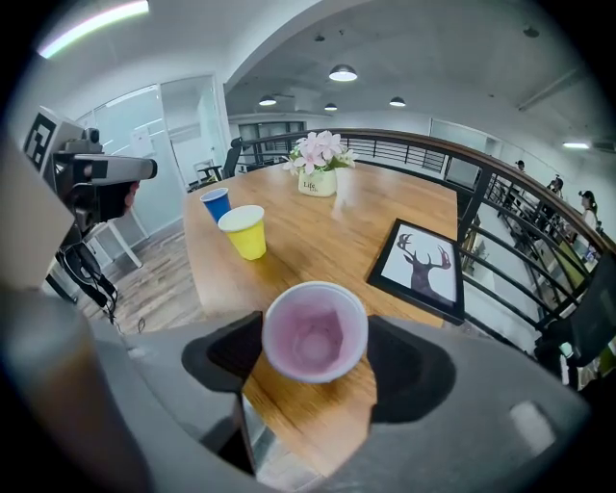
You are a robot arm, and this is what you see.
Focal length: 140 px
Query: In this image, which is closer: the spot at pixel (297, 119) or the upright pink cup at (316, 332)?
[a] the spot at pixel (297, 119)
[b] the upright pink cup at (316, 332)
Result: b
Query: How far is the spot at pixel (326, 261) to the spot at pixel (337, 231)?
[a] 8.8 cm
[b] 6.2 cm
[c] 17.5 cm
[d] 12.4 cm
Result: a
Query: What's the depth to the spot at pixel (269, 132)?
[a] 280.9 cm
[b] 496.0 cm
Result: b
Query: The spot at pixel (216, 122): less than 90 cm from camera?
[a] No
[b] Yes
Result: a
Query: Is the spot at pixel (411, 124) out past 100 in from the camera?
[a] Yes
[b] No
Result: a
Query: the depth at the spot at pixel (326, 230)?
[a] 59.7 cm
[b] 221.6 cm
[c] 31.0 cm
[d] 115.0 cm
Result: c
